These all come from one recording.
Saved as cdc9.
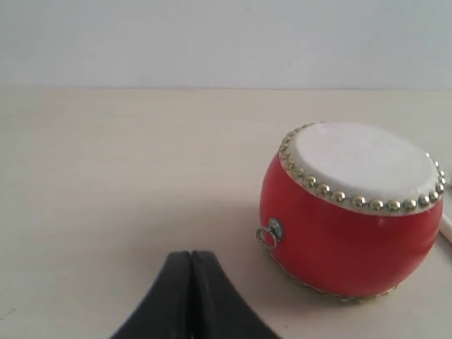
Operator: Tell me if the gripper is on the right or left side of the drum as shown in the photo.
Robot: left
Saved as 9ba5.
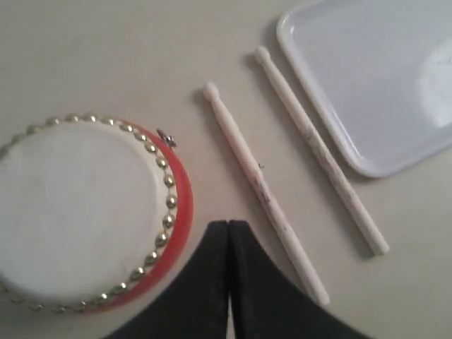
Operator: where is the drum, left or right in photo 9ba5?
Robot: left
